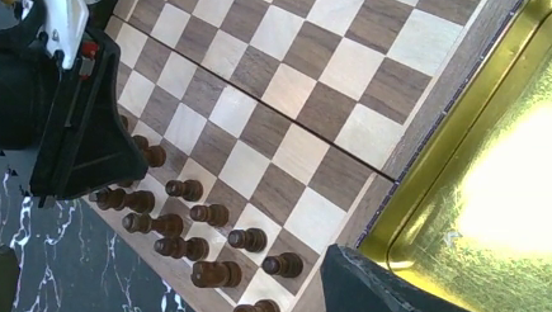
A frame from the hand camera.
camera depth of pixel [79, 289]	46.2 centimetres
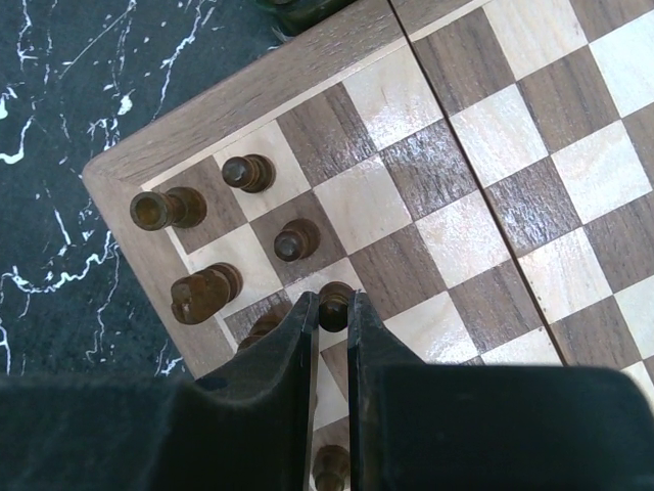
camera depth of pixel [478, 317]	17.6 centimetres
